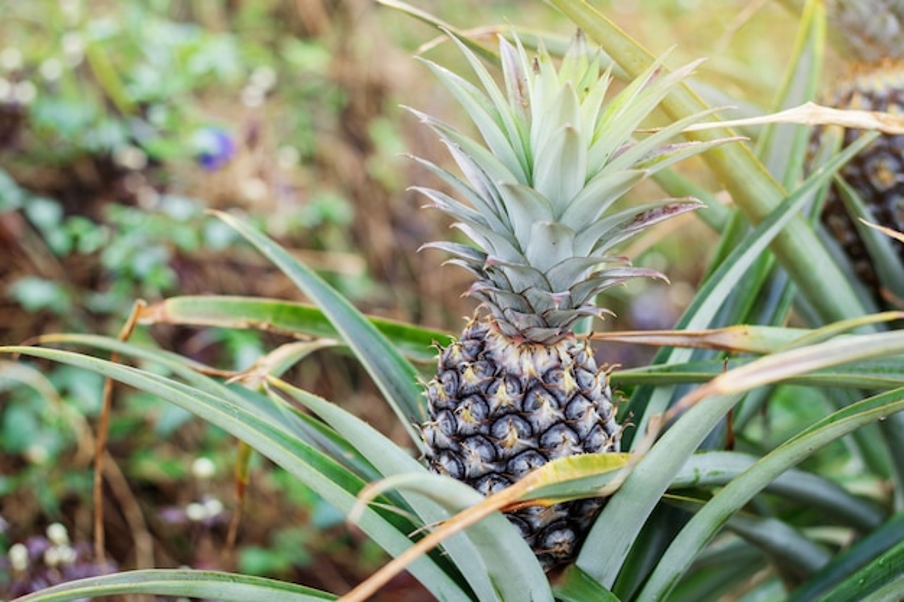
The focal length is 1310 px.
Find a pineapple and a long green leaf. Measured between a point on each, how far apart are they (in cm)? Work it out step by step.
Pineapple: pixel (539, 267), depth ≈ 80.0 cm
Long green leaf: pixel (350, 329), depth ≈ 90.2 cm
Difference in the image plane ≈ 13.0 cm
Depth difference = 90.2 - 80.0 = 10.2 cm
Total distance = √(difference in the image plane² + depth difference²) = √(13.0² + 10.2²) = 16.5 cm
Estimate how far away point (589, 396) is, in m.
0.809
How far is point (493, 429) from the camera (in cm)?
80.0
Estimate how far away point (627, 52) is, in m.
0.862
